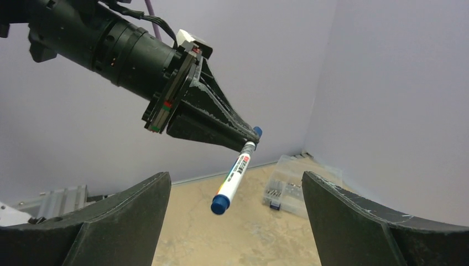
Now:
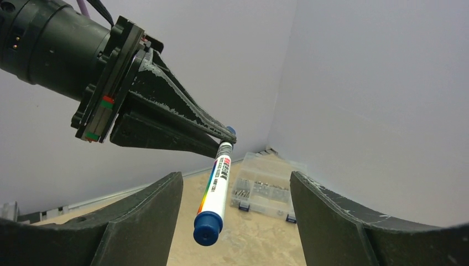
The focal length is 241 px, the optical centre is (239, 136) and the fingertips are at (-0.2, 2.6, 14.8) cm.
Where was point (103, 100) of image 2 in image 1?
[164, 104]
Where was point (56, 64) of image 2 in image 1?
[136, 77]
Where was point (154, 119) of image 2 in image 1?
[197, 120]
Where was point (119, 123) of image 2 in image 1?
[173, 122]
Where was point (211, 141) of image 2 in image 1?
[239, 139]
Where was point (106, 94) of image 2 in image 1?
[166, 100]
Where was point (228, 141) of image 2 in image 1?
[252, 141]
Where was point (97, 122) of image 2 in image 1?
[159, 119]
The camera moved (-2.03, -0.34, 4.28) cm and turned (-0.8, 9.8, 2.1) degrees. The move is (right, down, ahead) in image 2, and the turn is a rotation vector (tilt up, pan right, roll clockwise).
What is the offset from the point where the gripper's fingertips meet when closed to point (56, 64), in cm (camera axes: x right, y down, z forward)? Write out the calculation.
In image 1: (136, 77)
Lens distortion: too large to triangulate
Depth by eye ≈ 14.5 cm
Right of the camera ≈ -11.2 cm
Down from the camera ≈ -4.4 cm
From the fingertips = (right, down, depth) - fingertips = (-11.2, -4.4, 14.5) - (-0.2, 2.6, 14.8) = (-11.0, -7.0, -0.3) cm
Is that point where the fingertips would close? no
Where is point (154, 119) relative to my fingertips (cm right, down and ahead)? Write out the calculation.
In image 1: (197, 120)
Lens distortion: small
Without the rotation = (197, 120) rotated by (0.8, -9.8, -2.1) degrees = (152, 118)
Shift in x = 152 - 154 = -2 px, too small to triangulate
Depth by eye ≈ 15.7 cm
Right of the camera = (x - centre x) · depth / focal length = (154 - 239) · 15.7 / 241 = -5.5 cm
Down from the camera = (y - centre y) · depth / focal length = (119 - 136) · 15.7 / 241 = -1.1 cm
From the fingertips = (right, down, depth) - fingertips = (-5.5, -1.1, 15.7) - (-0.2, 2.6, 14.8) = (-5.3, -3.7, 0.9) cm
Is that point where the fingertips would close? no
